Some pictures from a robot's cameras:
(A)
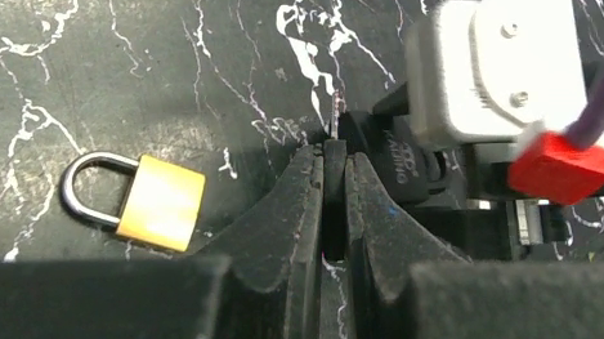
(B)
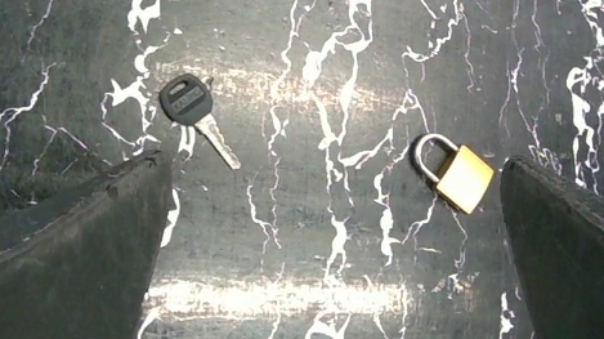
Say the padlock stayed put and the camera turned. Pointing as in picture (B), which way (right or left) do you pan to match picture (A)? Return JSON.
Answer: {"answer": "right"}
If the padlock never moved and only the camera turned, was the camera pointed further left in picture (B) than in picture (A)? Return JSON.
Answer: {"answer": "yes"}
